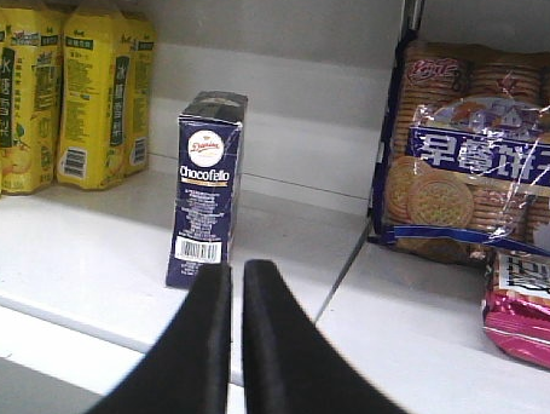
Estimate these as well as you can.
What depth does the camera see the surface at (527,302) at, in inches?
Roughly 14.1 in from the viewpoint.

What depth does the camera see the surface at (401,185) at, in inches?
Roughly 20.7 in from the viewpoint.

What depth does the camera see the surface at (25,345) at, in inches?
Roughly 14.2 in from the viewpoint.

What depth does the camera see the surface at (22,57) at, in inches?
Roughly 20.2 in from the viewpoint.

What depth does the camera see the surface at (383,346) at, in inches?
Roughly 14.5 in from the viewpoint.

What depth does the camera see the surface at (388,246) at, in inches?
Roughly 21.4 in from the viewpoint.

